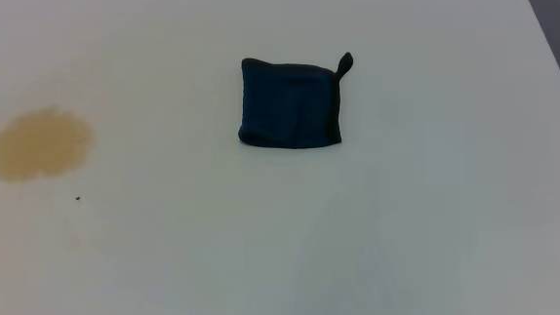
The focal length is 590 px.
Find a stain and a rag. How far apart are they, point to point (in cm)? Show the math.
Stain: pixel (37, 143), depth ≈ 61.4 cm
Rag: pixel (289, 105), depth ≈ 63.1 cm
Offset across the image ≈ 26.2 cm
Depth offset = 63.1 − 61.4 = 1.7 cm
Straight-line distance = √(offset across the image² + depth offset²) = √(26.2² + 1.7²) = 26.3 cm
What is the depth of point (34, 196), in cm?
57.8
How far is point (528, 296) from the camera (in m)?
0.517
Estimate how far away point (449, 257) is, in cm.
53.8
